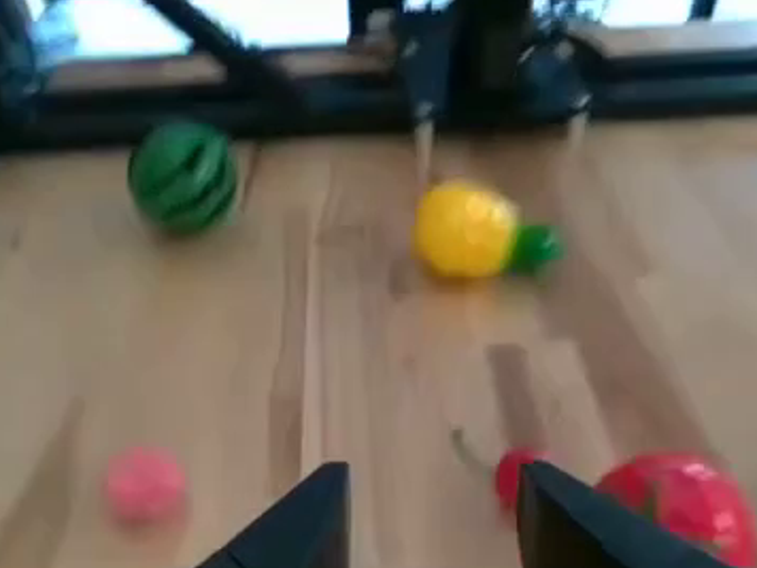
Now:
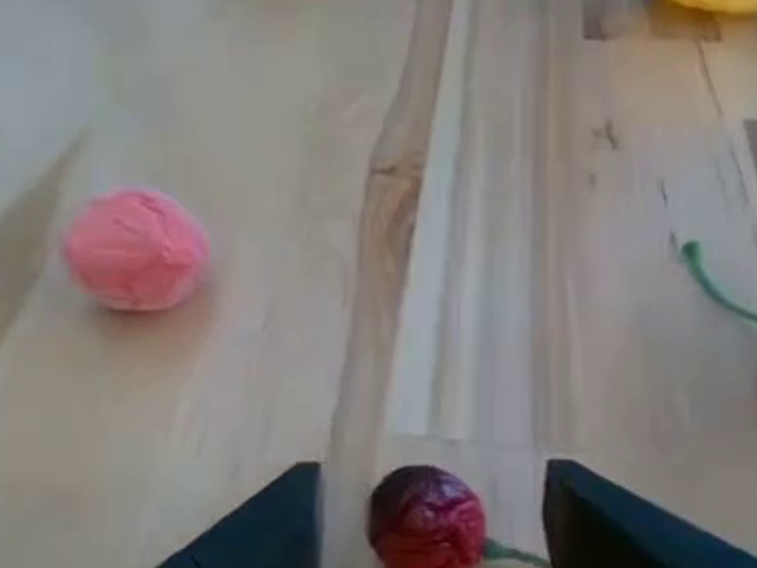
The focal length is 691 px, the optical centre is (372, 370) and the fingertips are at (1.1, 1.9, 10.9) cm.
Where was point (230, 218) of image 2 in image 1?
[188, 449]
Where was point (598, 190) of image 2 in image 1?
[405, 400]
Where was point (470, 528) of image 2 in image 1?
out of view
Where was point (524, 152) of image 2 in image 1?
[360, 379]
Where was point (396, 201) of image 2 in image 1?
[289, 420]
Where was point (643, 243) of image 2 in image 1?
[430, 431]
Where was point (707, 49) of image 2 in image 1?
[465, 298]
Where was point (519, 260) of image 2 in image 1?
[364, 451]
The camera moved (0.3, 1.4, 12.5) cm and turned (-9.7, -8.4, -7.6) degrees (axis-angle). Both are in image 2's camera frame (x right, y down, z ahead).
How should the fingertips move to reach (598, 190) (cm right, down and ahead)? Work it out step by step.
Same point in image 1: (405, 400)
Lens distortion: small
Corrected for the turn = (405, 400) rotated by (9.7, 8.4, 7.6) degrees = (512, 293)
Disparity in y = 293 - 190 = 103 px
Pixels from centre = 293 - 370 = -77 px
Depth = (focal length * move down - pixels from centre * move ahead) / disparity = (691 * 1.4 - (-77) * 12.5) / 103 = (967.4 - (-962.5)) / 103 = 1929.9 / 103 = 18.7 cm
Right of the camera = (x - centre x) * depth / focal length = (598 - 372) * 18.7 / 691 = 6.1 cm
Down from the camera = (y - centre y) * depth / focal length = (190 - 370) * 18.7 / 691 = -4.9 cm
From the fingertips = (right, down, depth) - fingertips = (6.1, -4.9, 18.7) - (1.1, 1.9, 10.9) = (5.0, -6.8, 7.8) cm
Would the fingertips close on that exact spot? no
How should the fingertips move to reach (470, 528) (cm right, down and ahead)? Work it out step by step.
Same point in image 1: out of view, so can't triangulate
Depth by eye ~ 11.8 cm
Right of the camera = (x - centre x) * depth / focal length = (470 - 372) * 11.8 / 691 = 1.7 cm
Down from the camera = (y - centre y) * depth / focal length = (528 - 370) * 11.8 / 691 = 2.7 cm
From the fingertips = (right, down, depth) - fingertips = (1.7, 2.7, 11.8) - (1.1, 1.9, 10.9) = (0.6, 0.8, 0.9) cm
Would the fingertips close on that exact spot? maybe
